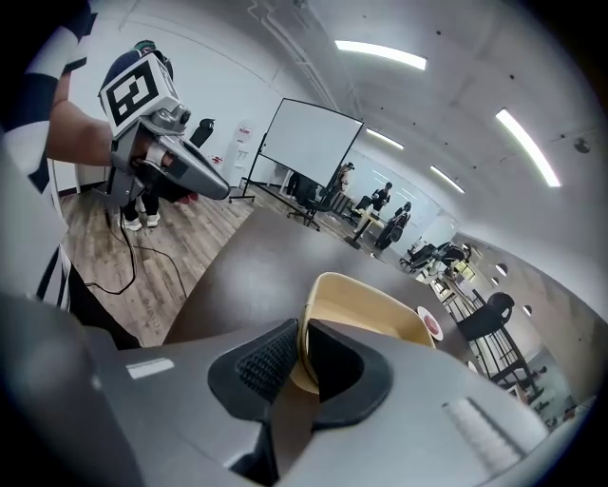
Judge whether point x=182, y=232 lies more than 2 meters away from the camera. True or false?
false
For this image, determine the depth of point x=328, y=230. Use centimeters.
about 319.8 centimeters
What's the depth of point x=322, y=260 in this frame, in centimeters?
about 43.2 centimeters
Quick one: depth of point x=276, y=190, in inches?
about 154.5 inches
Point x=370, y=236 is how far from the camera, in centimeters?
about 513.2 centimeters
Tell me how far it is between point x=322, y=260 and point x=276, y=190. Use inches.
about 154.9 inches
